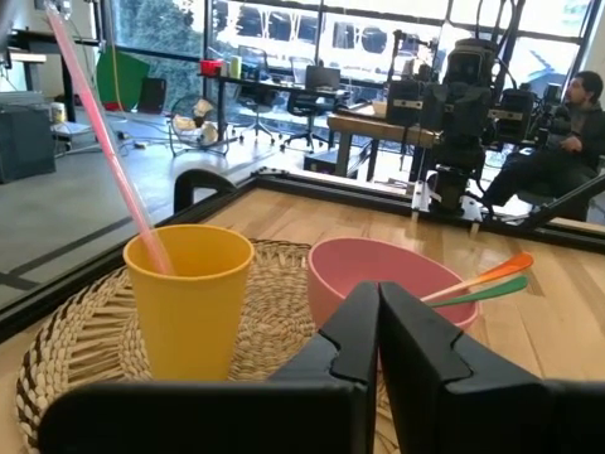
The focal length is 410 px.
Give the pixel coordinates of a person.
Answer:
[572, 120]

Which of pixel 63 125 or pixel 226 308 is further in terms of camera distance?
pixel 63 125

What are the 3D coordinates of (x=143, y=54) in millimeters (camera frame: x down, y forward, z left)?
(-2032, 5010, 1865)

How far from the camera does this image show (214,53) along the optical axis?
4.80 meters

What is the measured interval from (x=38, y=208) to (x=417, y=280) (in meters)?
2.99

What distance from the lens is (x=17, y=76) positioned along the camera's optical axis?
364.6 centimetres

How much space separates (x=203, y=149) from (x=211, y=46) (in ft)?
4.22

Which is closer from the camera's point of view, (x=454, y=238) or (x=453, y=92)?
(x=453, y=92)

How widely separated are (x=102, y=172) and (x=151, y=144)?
0.90 m

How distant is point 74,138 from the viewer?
4.03 m

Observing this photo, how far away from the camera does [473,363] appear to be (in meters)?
0.06

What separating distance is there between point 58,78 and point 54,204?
198.4cm

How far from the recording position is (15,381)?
31.4 cm

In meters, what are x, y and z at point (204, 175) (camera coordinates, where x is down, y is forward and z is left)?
(-0.086, 0.708, 0.162)

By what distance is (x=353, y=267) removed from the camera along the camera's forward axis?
1.324 feet

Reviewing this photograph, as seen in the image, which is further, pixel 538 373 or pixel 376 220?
pixel 376 220

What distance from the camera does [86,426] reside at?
38mm

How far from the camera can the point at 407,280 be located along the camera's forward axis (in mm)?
397
